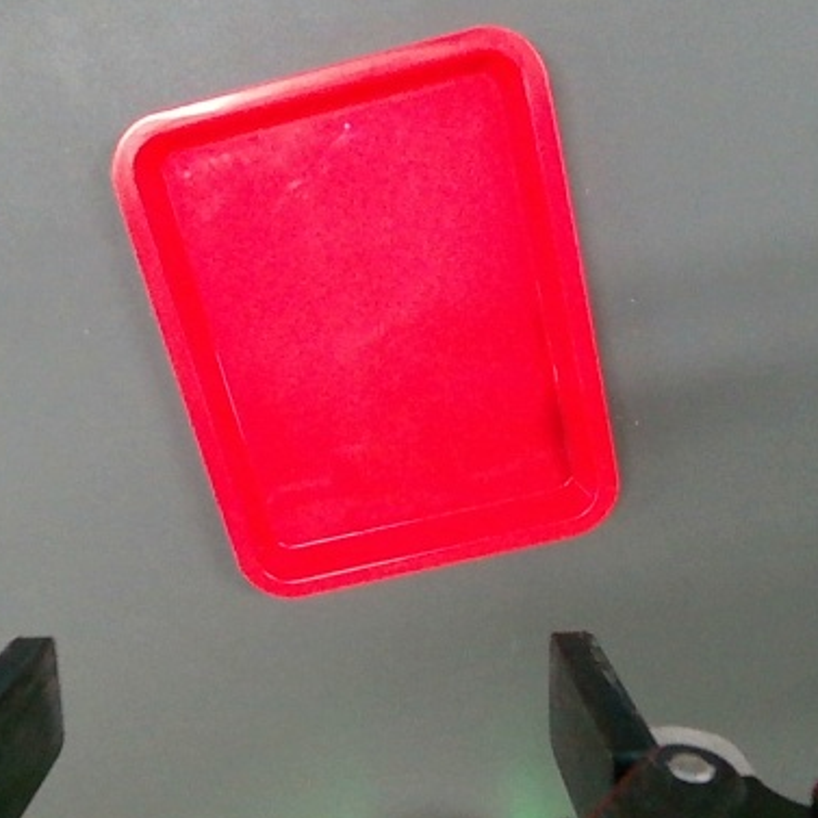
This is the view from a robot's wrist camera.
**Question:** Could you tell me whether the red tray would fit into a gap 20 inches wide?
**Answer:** yep

